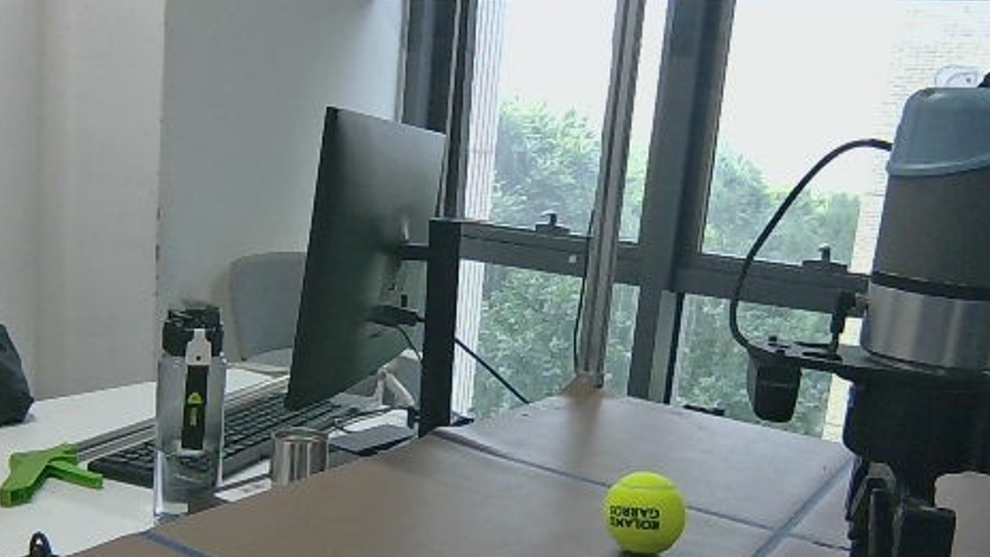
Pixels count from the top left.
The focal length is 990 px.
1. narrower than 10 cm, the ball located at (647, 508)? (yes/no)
Yes
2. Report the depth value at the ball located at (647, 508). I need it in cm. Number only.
80.0
